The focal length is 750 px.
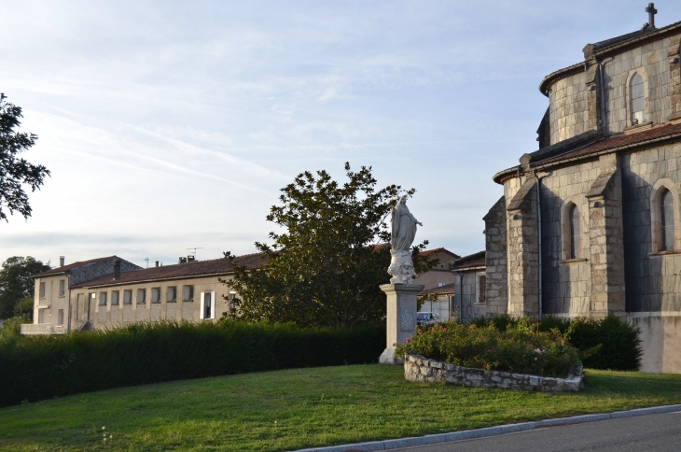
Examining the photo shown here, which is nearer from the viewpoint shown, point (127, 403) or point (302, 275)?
point (127, 403)

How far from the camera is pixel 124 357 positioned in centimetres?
1920

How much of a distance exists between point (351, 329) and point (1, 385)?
10074 millimetres

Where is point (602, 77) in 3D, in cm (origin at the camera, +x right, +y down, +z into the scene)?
(931, -526, 2672)

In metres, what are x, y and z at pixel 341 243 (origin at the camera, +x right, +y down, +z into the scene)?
(0.05, 0.60, 26.22)

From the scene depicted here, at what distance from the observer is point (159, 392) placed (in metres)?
15.9

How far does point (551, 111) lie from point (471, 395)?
1925cm

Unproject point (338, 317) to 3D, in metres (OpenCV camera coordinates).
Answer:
(-0.08, 3.21, 26.22)

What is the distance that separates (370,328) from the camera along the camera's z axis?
23438mm

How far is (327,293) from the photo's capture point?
85.2 ft

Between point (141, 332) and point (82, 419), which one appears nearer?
point (82, 419)

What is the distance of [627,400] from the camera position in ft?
41.6

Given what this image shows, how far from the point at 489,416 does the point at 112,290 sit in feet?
168

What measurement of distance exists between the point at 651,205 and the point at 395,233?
332 inches

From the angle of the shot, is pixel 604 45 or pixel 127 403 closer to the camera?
pixel 127 403

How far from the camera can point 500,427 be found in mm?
10305

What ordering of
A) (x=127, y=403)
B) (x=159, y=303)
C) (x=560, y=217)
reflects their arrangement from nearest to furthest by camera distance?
(x=127, y=403) < (x=560, y=217) < (x=159, y=303)

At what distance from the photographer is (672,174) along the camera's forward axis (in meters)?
21.6

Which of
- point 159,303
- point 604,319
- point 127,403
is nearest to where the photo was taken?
point 127,403

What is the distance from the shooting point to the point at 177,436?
32.2 feet

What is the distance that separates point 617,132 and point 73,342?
61.9 ft

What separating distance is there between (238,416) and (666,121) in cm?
1850

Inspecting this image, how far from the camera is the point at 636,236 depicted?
2245cm
